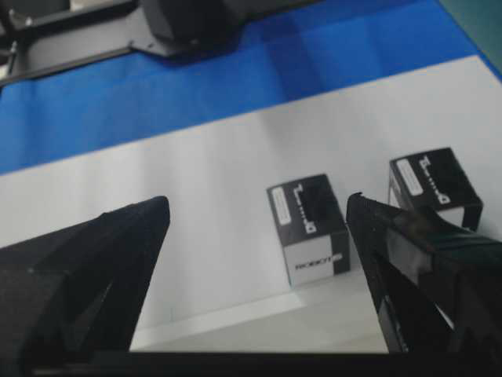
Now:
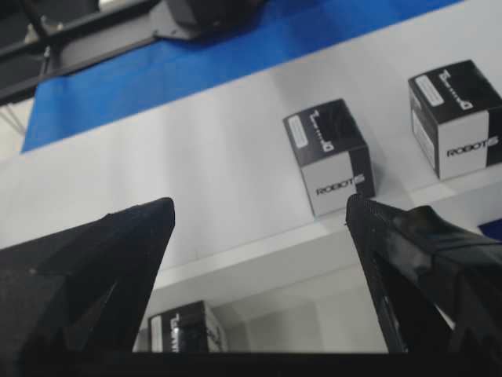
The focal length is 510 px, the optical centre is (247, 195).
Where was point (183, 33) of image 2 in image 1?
[160, 48]
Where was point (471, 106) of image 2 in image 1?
[448, 200]
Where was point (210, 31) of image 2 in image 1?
[188, 49]
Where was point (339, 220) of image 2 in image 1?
[314, 292]
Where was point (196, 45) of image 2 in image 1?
[172, 63]
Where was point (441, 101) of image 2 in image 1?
[421, 191]
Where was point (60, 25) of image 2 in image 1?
[29, 20]
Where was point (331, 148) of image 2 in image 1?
[313, 229]
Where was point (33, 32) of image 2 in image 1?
[0, 25]
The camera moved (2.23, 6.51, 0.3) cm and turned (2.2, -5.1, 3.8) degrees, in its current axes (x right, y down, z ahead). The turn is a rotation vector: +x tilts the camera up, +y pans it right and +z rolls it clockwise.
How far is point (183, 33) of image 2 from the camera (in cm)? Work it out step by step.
Same point in image 1: (160, 48)
Lens distortion: small
Without the rotation = (160, 48) rotated by (-2.2, 5.1, -3.8) degrees = (198, 75)
Parallax in y = 75 − 33 = 42 px
Pixels from centre = 75 − 195 = -120 px
Depth = (focal length × move down − pixels from centre × move ahead) / parallax = (510 × 6.51 − (-120) × 0.3) / 42 = (3320.1 − (-36)) / 42 = 3356.1 / 42 = 79.9 cm
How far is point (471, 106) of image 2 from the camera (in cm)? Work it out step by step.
Same point in image 1: (448, 200)
Lens distortion: small
Without the rotation = (448, 200) rotated by (-2.2, 5.1, -3.8) degrees = (503, 205)
Parallax in y = 205 − 106 = 99 px
Pixels from centre = 205 − 195 = 10 px
Depth = (focal length × move down − pixels from centre × move ahead) / parallax = (510 × 6.51 − 10 × 0.3) / 99 = (3320.1 − 3) / 99 = 3317.1 / 99 = 33.5 cm
